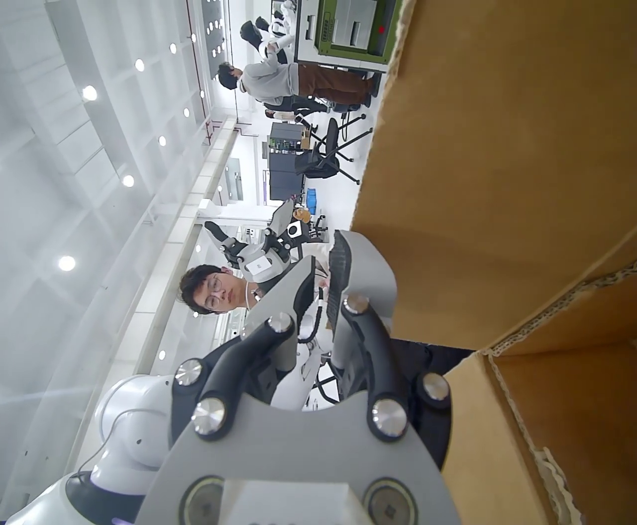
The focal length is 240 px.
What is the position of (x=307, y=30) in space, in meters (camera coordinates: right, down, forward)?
(0.001, -1.271, 1.285)

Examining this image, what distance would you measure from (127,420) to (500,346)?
41.4cm

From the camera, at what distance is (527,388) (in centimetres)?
15.0

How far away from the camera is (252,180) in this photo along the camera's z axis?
6.085 metres

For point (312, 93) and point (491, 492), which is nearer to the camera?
point (491, 492)

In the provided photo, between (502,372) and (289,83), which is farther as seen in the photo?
(289,83)

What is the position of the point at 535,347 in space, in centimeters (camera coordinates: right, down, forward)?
(16.6, 6.9, 15.9)

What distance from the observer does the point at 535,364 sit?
16.0 cm

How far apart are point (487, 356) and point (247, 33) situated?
3521 millimetres

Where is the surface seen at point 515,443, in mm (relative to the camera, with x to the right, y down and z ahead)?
(130, 119, 131)

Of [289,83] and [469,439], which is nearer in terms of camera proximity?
[469,439]

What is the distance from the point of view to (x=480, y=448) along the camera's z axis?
15.6cm

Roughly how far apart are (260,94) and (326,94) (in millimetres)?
650

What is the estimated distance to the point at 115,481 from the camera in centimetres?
25.6

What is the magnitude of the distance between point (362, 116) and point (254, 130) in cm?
417.5

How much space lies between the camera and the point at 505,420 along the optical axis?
141 mm

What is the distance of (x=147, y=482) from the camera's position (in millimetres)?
265

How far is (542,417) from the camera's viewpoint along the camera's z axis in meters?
0.137

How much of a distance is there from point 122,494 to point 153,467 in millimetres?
40

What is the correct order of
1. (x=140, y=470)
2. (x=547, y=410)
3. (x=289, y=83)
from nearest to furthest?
(x=547, y=410) → (x=140, y=470) → (x=289, y=83)

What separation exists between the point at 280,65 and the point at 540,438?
2738 millimetres

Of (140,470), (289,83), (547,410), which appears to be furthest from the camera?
(289,83)

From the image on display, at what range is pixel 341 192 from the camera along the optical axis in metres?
3.413
